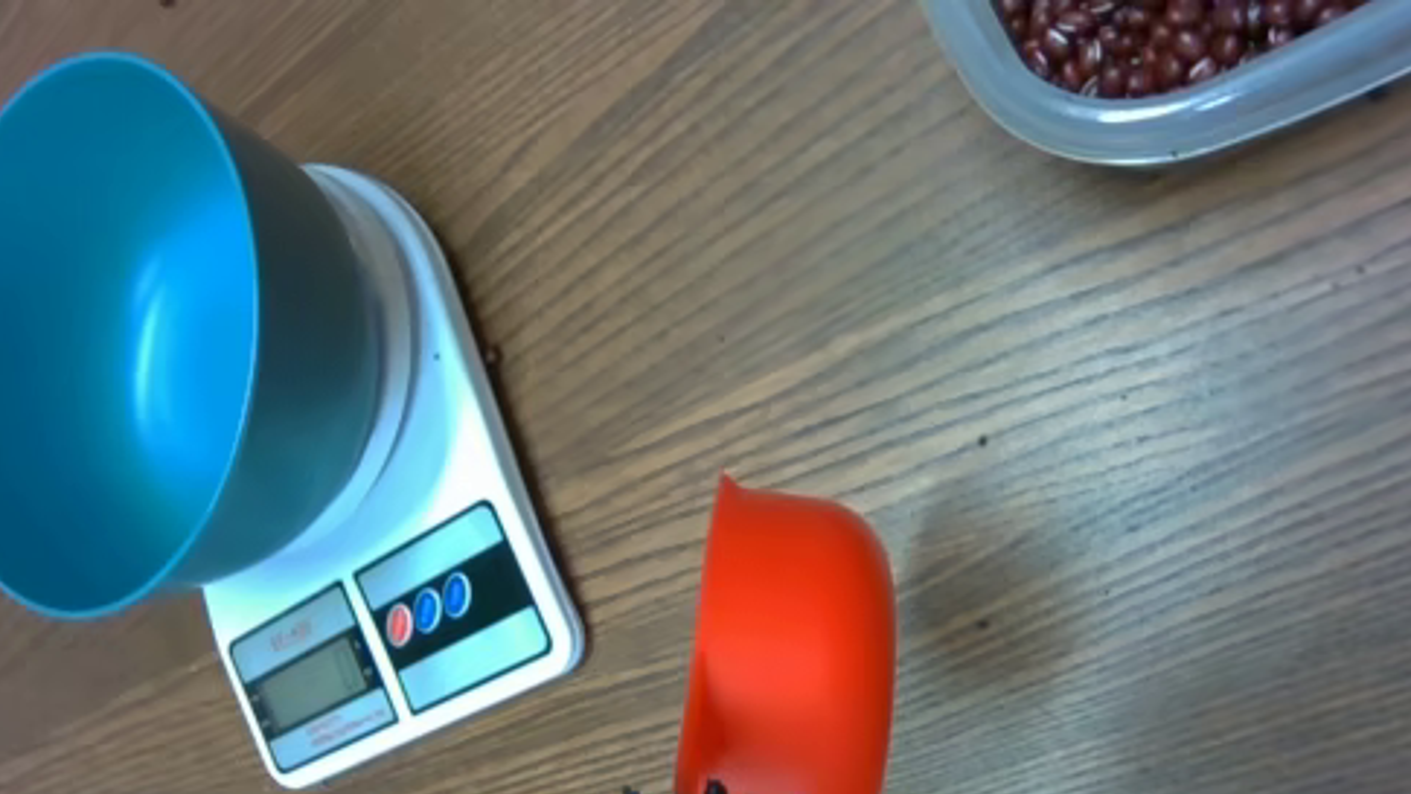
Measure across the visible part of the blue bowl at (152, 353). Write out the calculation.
Physical size ≈ 16.1 cm
Edge pixels: (56, 66), (212, 581)
Size in pixels = sqrt((212 - 56)^2 + (581 - 66)^2) = 538 px
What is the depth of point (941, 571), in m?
0.268
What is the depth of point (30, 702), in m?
0.460
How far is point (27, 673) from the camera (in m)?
0.460
